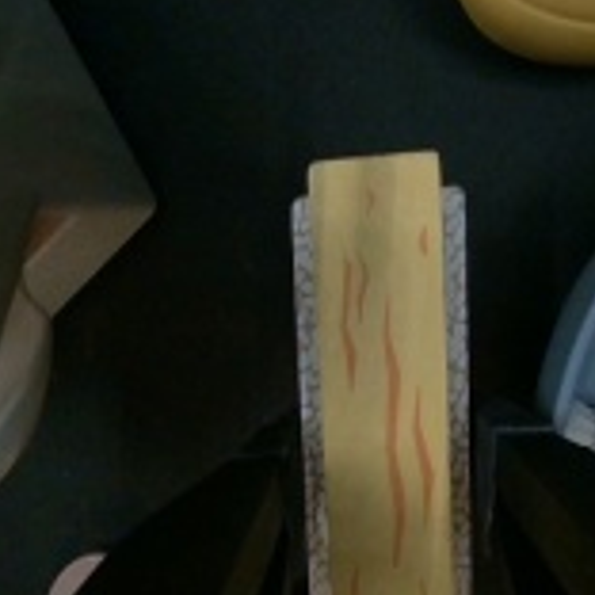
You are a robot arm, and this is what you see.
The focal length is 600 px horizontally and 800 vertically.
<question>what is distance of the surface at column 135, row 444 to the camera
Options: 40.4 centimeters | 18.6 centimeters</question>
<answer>18.6 centimeters</answer>
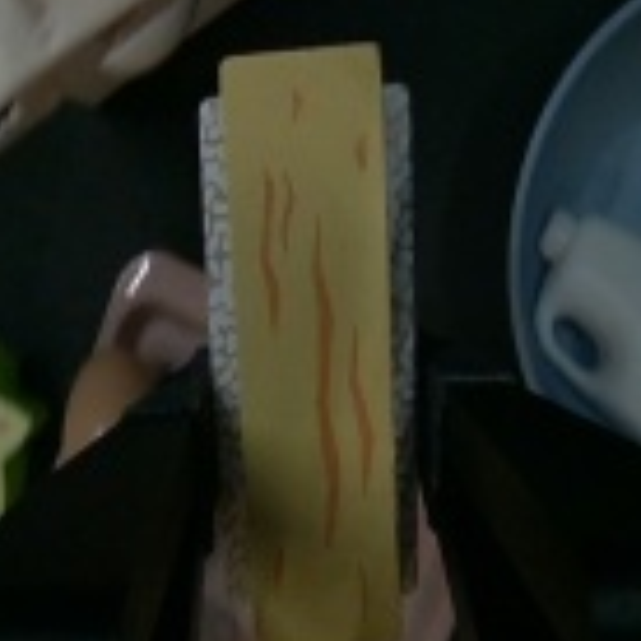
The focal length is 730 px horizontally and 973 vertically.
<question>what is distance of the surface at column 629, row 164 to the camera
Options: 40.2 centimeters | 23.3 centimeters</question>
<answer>23.3 centimeters</answer>
